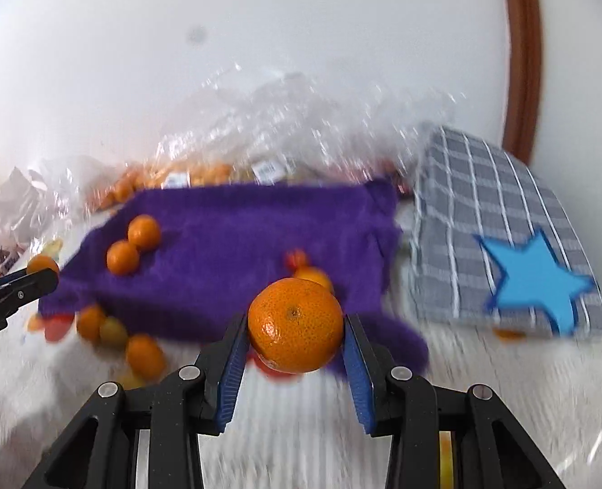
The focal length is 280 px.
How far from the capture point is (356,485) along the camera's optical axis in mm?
115

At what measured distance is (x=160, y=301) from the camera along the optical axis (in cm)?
19.3

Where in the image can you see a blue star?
(534, 281)

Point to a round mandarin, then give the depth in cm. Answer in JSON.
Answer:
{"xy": [296, 326], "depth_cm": 10.3}

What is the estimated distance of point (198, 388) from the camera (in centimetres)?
7.1

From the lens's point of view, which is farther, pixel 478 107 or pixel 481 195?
pixel 478 107

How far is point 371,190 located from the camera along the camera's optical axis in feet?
1.10

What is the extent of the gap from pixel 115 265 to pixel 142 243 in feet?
0.14

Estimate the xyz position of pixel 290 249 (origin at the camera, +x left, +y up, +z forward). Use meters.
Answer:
(0.011, -0.006, 0.290)

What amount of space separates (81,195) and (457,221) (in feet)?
1.83

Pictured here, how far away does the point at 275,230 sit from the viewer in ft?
1.05

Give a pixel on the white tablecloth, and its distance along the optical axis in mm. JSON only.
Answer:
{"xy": [290, 448], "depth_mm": 138}

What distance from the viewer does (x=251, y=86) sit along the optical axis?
0.43 metres

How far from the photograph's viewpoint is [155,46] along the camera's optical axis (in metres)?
0.37

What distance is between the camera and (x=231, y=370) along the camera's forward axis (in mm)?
82

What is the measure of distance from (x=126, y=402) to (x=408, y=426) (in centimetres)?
8.0

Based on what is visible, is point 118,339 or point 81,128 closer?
point 118,339

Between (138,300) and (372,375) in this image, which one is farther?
(138,300)

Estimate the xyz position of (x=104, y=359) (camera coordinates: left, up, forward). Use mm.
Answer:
(174, -101, 186)

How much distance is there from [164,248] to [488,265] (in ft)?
1.17
